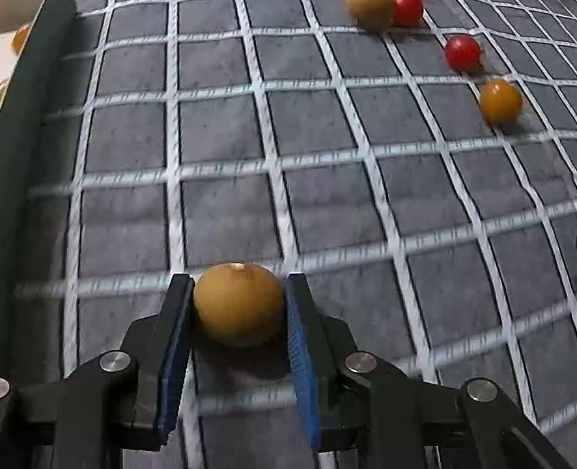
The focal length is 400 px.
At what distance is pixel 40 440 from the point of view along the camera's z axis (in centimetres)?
6.4

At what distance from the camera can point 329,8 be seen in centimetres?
20.9

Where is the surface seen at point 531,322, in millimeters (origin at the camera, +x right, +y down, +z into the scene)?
(98, 38, 138)

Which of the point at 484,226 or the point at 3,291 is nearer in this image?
the point at 3,291

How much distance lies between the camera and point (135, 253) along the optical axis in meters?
0.134

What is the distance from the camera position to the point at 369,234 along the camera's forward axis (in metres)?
0.147

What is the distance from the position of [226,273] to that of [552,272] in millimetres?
137

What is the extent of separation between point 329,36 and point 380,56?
30 mm

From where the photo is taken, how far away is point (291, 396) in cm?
12.0

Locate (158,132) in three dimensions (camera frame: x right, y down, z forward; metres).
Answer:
(-0.054, -0.042, 0.157)

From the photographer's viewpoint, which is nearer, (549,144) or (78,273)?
(78,273)

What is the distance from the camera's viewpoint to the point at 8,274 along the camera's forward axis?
0.388 feet

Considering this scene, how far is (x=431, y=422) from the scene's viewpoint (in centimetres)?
7.2

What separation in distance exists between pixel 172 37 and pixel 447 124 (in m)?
0.146

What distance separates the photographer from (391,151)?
0.541ft

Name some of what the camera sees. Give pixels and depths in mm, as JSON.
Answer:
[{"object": "round tan-brown fruit", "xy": [238, 304], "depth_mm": 107}, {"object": "dark-walled white tray", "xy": [15, 152], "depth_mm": 125}]

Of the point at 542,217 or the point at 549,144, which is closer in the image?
the point at 542,217

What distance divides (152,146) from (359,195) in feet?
0.279
